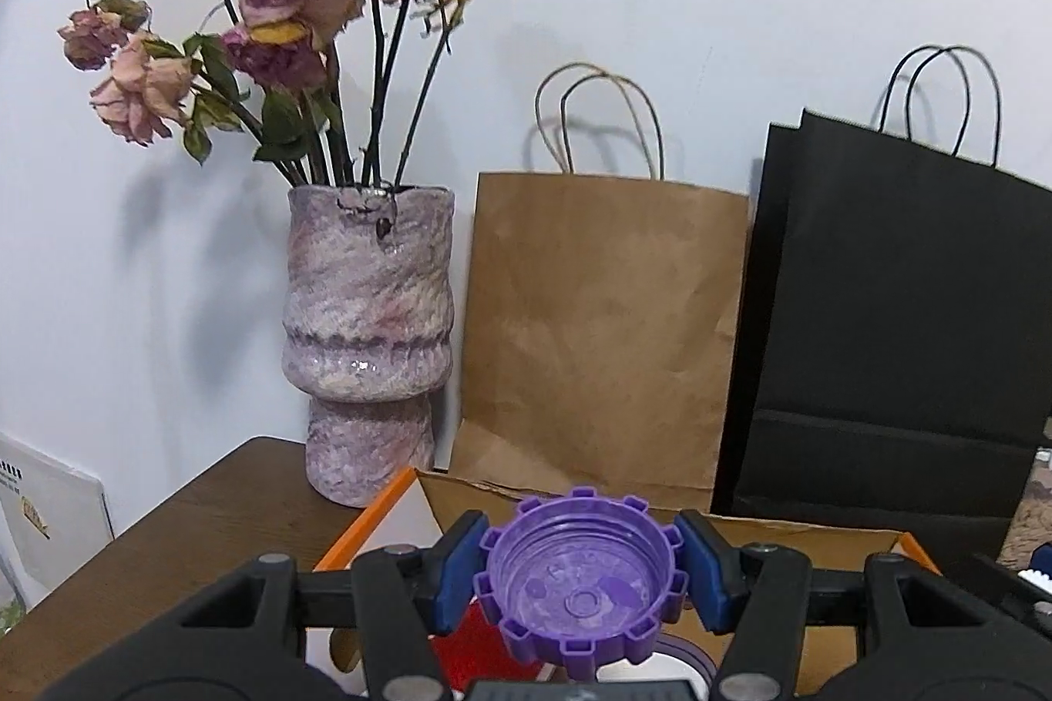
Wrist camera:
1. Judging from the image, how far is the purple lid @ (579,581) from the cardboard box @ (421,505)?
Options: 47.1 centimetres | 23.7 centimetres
23.7 centimetres
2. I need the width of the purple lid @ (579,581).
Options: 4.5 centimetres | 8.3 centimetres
4.5 centimetres
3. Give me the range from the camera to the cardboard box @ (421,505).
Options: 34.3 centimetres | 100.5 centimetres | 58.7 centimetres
34.3 centimetres
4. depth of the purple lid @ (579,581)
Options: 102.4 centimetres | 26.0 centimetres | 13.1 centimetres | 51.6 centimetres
13.1 centimetres
